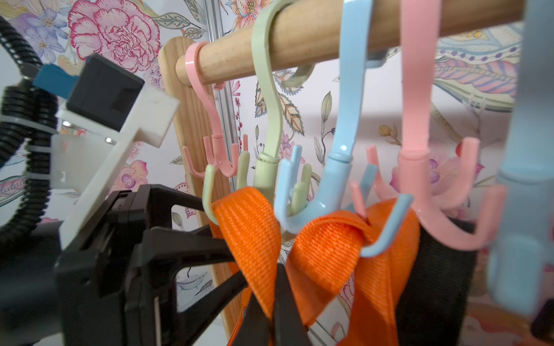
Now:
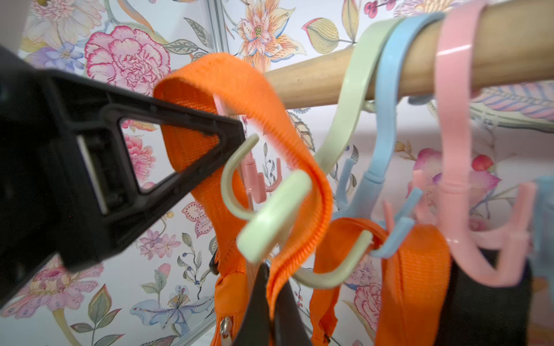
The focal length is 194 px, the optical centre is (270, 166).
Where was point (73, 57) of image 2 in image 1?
[56, 25]
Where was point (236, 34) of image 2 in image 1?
[229, 9]
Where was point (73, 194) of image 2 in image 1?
moved
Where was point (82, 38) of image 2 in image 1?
[65, 5]
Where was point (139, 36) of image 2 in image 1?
[126, 7]
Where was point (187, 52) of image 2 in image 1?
[178, 27]
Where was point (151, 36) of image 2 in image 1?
[139, 7]
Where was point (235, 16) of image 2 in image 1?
out of view
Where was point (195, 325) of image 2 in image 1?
[184, 301]
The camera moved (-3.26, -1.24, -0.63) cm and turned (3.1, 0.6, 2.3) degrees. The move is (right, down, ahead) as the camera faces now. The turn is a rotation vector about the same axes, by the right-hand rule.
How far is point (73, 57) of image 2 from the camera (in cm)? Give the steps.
Same point in image 1: (56, 25)
Lens distortion: small, but non-square pixels can throw off triangulation
Depth by eye ≈ 38.6 cm
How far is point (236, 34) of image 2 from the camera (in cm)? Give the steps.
Same point in image 1: (229, 9)
Lens distortion: small, but non-square pixels can throw off triangulation
Depth by eye ≈ 52.2 cm
